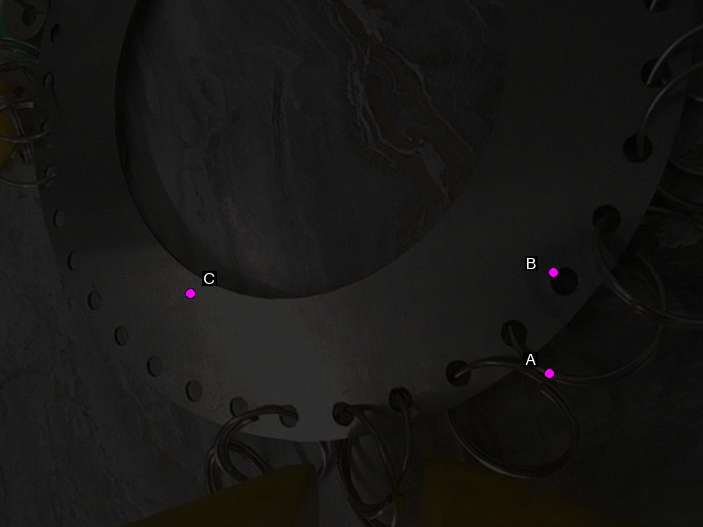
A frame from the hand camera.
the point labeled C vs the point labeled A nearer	The point labeled A
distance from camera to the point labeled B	9.1 cm
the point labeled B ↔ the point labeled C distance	7.2 cm
